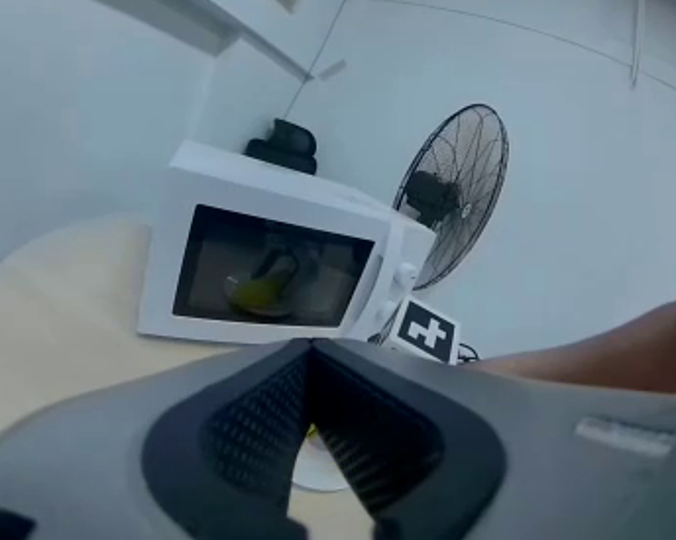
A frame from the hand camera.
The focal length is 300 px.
The surface at (315, 260) appears at a camera distance of 43.2cm.
The range from the camera to the surface at (138, 112) is 87.3cm.
Comparing how far the surface at (189, 126) and the surface at (380, 65) are from the camera, the farther is the surface at (380, 65).
Looking at the surface at (254, 89) and the surface at (124, 99), the one further back is the surface at (254, 89).
The z-distance from the camera to the surface at (354, 57) is 147.5cm.
The vector from the surface at (138, 112) to the surface at (380, 65) has a length of 132.6cm.
The straight-line distance between the surface at (254, 89) and the surface at (354, 57) is 68.8cm.
The surface at (315, 260) lies at a distance from the surface at (189, 126) of about 112.2cm.
